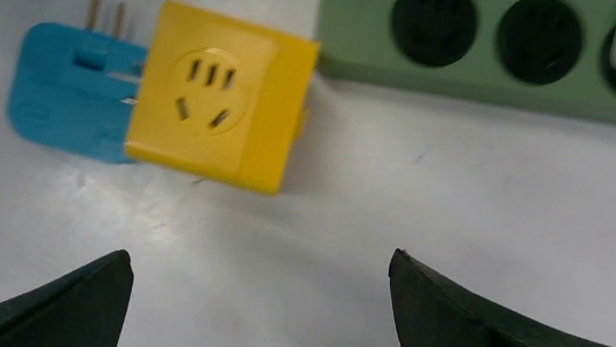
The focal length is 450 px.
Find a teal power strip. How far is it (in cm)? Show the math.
Pixel: (400, 25)
Edges: (318, 11), (608, 59)
Apparent size = √((608 − 318)² + (59 − 11)²) = 294 px
True size ≈ 12.2 cm
Depth = focal length × true size / apparent size = 450 × 12.2 / 294 = 18.7 cm
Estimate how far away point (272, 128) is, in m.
0.161
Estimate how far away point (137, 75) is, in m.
0.204
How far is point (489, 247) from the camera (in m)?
0.222
